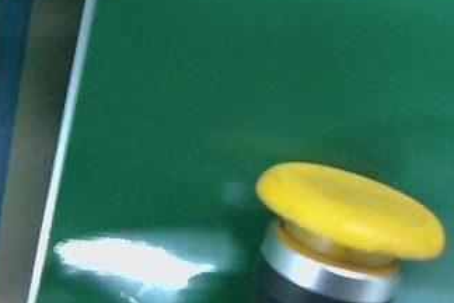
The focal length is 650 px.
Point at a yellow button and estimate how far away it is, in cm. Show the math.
Pixel: (342, 213)
Edge pixels: (257, 184), (441, 251)
Span in pixels = sqrt((441 - 257)**2 + (251 - 184)**2) = 196 px
Physical span ~ 3.9 cm
Depth = focal length * physical span / span in pixels = 650 * 3.9 / 196 = 12.9 cm
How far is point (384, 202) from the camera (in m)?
0.13
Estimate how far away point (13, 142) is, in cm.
20.3
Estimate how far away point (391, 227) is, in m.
0.12
